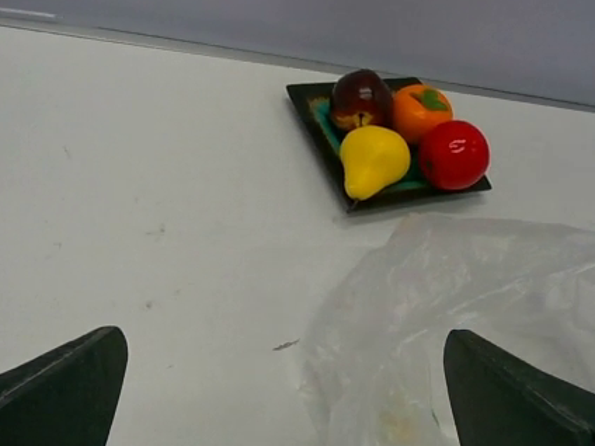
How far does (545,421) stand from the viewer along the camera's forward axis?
3.29 inches

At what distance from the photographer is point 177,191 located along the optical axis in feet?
1.96

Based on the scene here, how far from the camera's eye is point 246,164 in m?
0.65

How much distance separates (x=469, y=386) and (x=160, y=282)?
17.05 inches

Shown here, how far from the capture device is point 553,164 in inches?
32.05

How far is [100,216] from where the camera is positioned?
1.806 feet

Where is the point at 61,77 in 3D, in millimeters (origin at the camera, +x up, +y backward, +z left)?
(168, -658, 275)

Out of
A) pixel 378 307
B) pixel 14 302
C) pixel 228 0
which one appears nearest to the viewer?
pixel 14 302

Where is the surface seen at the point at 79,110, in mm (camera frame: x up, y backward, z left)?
(126, -633, 246)

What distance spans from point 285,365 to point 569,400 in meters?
0.43

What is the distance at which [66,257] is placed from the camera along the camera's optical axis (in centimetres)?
51.3

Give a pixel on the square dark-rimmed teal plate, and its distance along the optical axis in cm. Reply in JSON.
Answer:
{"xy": [315, 128], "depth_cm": 65.0}

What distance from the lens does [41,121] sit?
608mm

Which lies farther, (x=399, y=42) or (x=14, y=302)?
(x=399, y=42)

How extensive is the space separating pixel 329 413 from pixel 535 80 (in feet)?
2.20

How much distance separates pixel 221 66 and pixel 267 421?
479mm

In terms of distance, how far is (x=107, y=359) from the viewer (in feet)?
0.44

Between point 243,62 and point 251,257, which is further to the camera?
point 243,62
